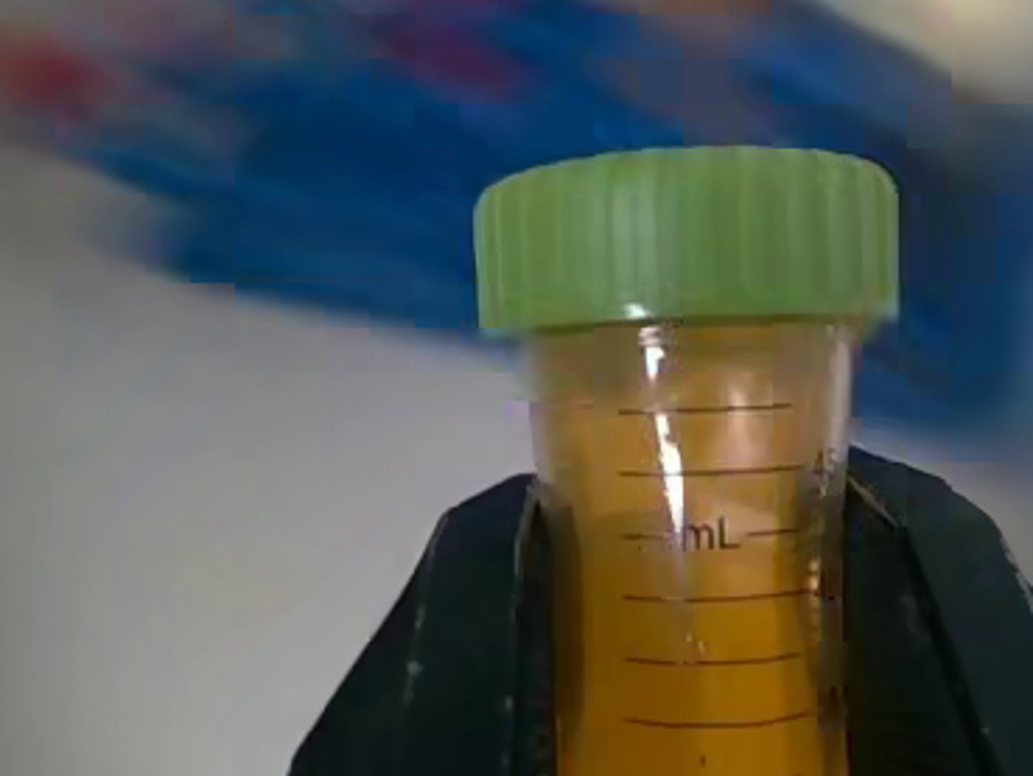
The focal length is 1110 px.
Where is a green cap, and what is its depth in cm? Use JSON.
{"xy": [701, 233], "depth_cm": 8.1}
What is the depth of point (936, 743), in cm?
6.9
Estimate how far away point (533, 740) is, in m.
0.07
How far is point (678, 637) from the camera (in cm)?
8.6
